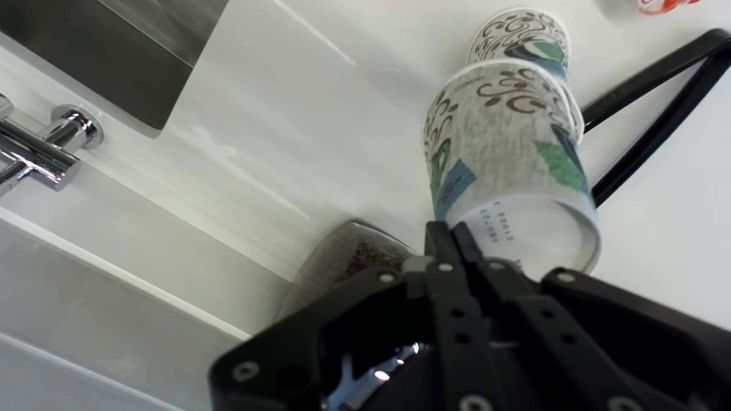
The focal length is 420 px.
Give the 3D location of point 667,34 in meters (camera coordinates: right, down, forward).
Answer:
(0.238, -0.137, 0.332)

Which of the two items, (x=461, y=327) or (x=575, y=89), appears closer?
(x=461, y=327)

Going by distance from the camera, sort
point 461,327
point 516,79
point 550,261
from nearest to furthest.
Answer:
point 461,327 → point 550,261 → point 516,79

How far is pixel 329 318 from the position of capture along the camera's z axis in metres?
0.102

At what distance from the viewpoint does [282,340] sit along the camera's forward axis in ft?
0.309

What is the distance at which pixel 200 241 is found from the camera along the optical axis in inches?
21.66

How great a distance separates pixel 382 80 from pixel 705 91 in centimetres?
26.8

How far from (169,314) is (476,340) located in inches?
19.40

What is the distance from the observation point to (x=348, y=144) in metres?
0.442

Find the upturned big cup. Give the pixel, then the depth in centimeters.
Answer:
(509, 136), 16.6 centimeters

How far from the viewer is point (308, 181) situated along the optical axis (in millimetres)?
481

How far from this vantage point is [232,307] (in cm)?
52.7

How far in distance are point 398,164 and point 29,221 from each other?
1.285 ft

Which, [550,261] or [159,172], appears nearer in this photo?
[550,261]

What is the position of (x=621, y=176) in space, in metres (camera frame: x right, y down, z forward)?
(0.247, -0.031, 0.408)

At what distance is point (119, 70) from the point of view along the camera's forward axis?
435 mm

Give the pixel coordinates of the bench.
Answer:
(354, 142)

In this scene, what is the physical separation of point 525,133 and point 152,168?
1.530 feet

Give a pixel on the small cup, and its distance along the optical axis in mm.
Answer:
[523, 42], 294 mm

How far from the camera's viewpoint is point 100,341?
0.444m
